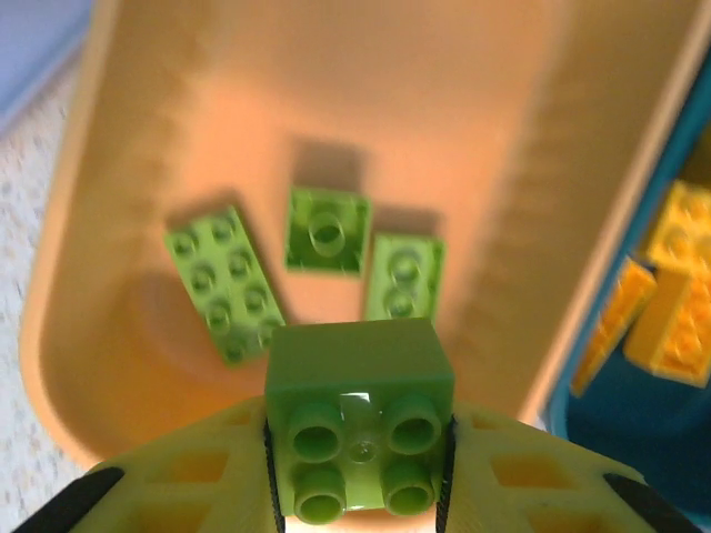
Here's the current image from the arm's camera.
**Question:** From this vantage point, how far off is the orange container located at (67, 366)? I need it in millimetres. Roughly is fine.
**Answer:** 129mm

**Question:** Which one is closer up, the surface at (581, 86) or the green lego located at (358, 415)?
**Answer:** the green lego located at (358, 415)

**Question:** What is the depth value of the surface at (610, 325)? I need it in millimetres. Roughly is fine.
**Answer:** 199mm

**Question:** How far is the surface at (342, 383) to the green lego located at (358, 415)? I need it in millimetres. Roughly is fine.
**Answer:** 7mm

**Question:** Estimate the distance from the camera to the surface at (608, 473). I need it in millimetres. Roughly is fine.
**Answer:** 61mm

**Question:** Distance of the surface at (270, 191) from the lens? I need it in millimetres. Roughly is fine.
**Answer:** 182mm

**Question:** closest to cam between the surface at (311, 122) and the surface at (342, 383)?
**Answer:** the surface at (342, 383)

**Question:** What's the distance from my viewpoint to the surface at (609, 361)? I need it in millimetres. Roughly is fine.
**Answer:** 224mm

